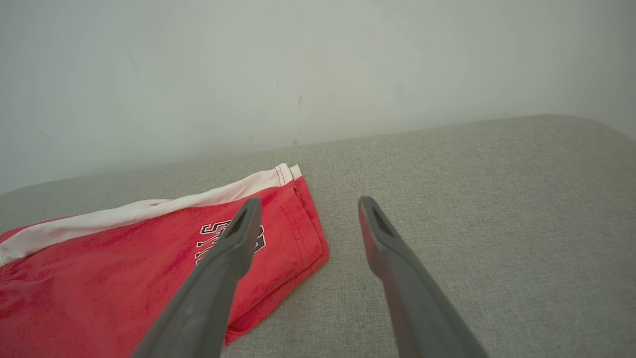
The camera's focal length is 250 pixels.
**Question:** So which is further, pixel (425, 53) or pixel (549, 237)?
**Answer:** pixel (425, 53)

**Question:** So which is further, pixel (470, 274) or pixel (385, 240)?
**Answer:** pixel (470, 274)

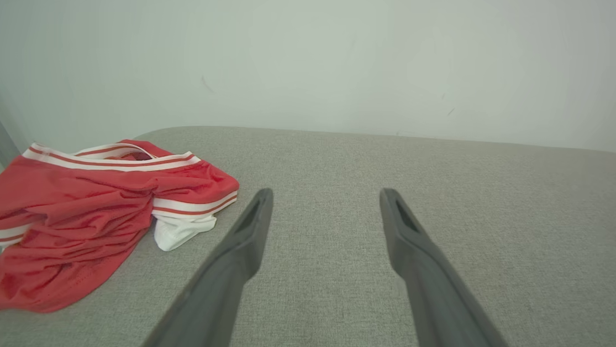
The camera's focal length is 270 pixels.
**Question:** So which is further, pixel (473, 310) or pixel (88, 133)?
**Answer:** pixel (88, 133)

**Question:** So which is further, pixel (272, 57) or pixel (526, 234)?
**Answer:** pixel (272, 57)

